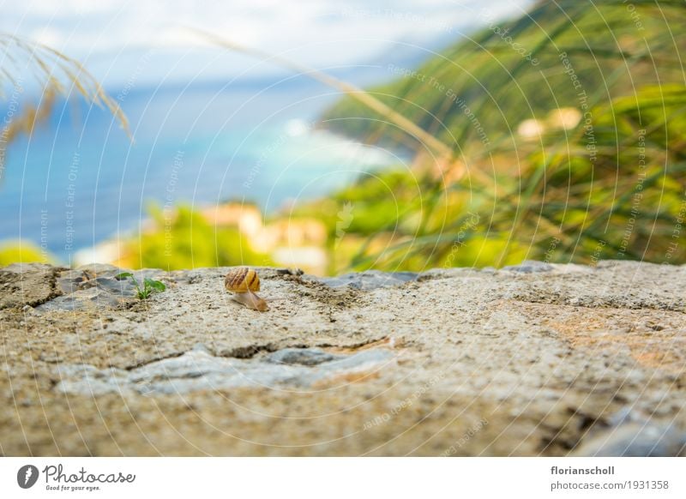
Query: Guess how far point x=663, y=347 is from the lens. Roughly is fine.
Result: 55 centimeters
Query: For the small green plant on rock at x=146, y=287 and point x=208, y=383, whose distance to the camera is larger?
Result: the small green plant on rock at x=146, y=287
Query: In the actual world, point x=239, y=324 is how far from the small green plant on rock at x=146, y=287? Roughly is fine.
Result: 7 centimeters
Query: Tell me the distance from the viewpoint to point x=239, y=324. Roughly is fine.
Result: 57 centimeters
Query: How much distance separates the camera from point x=294, y=339? Roughly is fine.
Result: 56 centimeters
